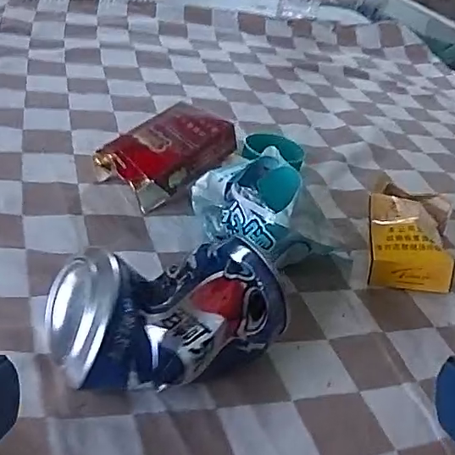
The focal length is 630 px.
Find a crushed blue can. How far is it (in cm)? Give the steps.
Position in the image: (166, 321)
Edge pixels: (44, 329), (286, 305)
Size in pixels = sqrt((286 - 44)^2 + (329 - 305)^2) = 243 px
True size ≈ 10.6 cm
Distance from the camera = focal length * true size / size in pixels = 630 * 10.6 / 243 = 27.5 cm
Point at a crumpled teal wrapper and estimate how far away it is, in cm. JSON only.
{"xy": [259, 211], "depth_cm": 33.0}
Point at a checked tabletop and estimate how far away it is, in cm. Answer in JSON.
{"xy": [399, 105], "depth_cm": 70.9}
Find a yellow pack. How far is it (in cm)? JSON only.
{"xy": [407, 245], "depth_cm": 37.2}
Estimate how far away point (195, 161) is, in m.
0.409
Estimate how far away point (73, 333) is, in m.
0.250
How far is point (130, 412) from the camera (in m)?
0.255
